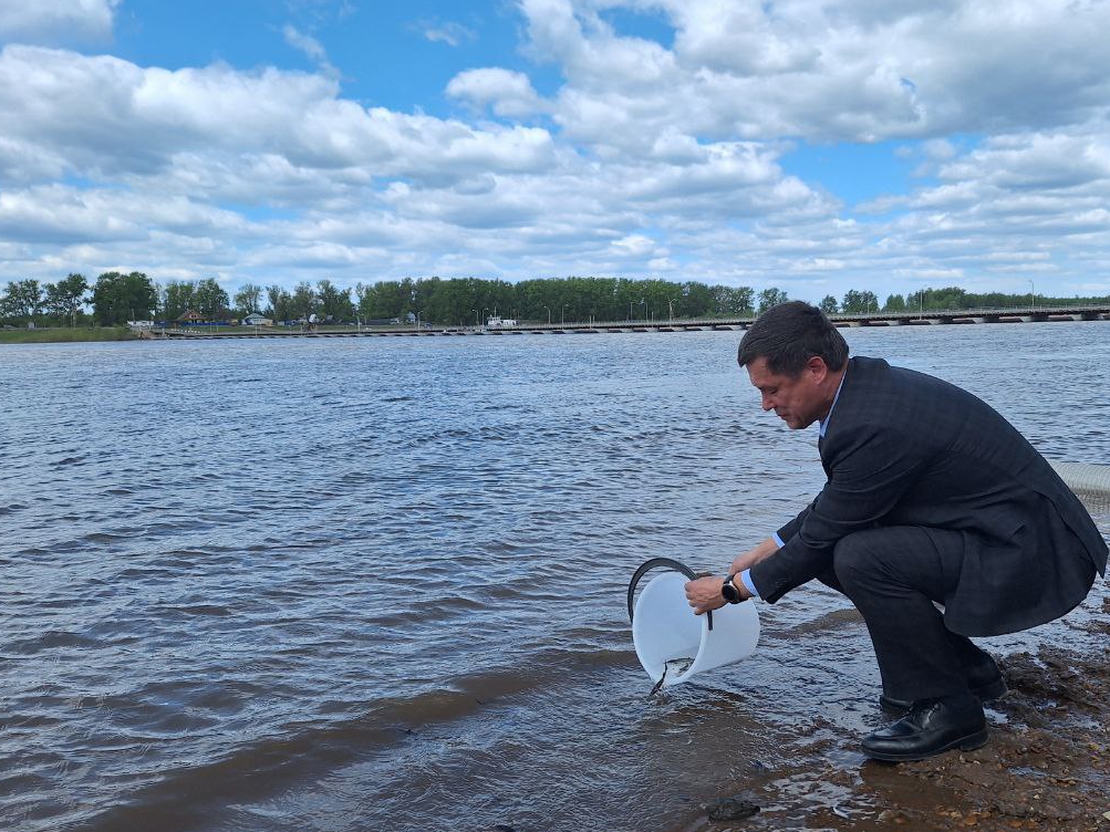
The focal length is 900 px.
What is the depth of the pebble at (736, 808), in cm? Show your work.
Edge pixels: (706, 813), (759, 807)
Physical size ≈ 20.9 cm
Size in the image = √((759 − 706)² + (813 − 807)²) = 53 px
Distance = focal length × physical size ÷ size in the image = 900 × 20.9 ÷ 53 = 354.9 cm
